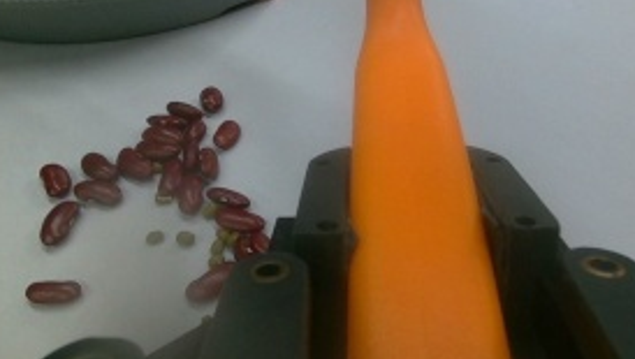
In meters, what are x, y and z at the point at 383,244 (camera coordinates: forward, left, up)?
(0.077, -0.010, -0.010)

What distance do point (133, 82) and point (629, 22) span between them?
253 mm

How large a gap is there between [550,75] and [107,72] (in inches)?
7.79

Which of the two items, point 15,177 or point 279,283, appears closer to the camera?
point 279,283

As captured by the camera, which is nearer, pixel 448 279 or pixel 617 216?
pixel 448 279

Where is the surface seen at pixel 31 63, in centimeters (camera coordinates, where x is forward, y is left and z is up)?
(22.7, 12.4, 5.1)

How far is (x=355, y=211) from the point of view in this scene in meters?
0.083

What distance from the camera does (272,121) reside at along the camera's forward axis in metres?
0.202

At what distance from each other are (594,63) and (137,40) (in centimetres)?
21.8

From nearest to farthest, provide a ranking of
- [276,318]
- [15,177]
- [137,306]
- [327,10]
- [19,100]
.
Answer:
[276,318] → [137,306] → [15,177] → [19,100] → [327,10]

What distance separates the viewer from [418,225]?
77 millimetres

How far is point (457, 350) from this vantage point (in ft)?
0.211

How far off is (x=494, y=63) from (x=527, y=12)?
2.24 inches

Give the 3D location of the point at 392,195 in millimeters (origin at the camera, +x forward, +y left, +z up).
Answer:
(80, -12, -3)

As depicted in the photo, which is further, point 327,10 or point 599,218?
point 327,10

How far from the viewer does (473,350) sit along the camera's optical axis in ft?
0.210

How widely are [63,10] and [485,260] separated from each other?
0.676 feet

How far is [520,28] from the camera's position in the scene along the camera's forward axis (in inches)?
9.83

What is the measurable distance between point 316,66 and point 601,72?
13.4 centimetres

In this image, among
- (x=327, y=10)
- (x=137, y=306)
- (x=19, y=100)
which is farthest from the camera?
(x=327, y=10)

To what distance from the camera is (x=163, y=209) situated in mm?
173

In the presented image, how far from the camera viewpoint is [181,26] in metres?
0.246

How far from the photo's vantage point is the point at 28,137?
196 mm
